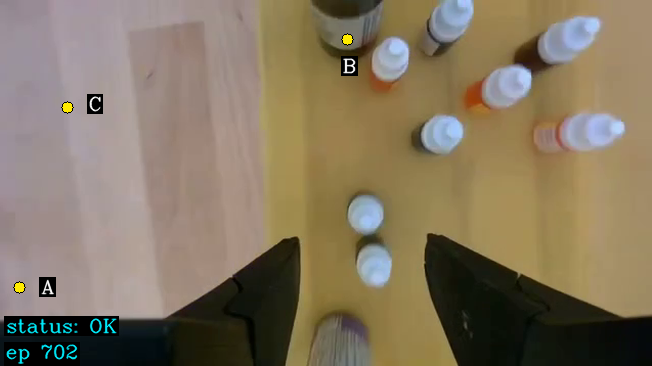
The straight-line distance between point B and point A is 26.2cm.
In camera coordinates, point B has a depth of 15.3cm.
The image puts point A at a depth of 22.0cm.
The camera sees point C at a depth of 20.8cm.
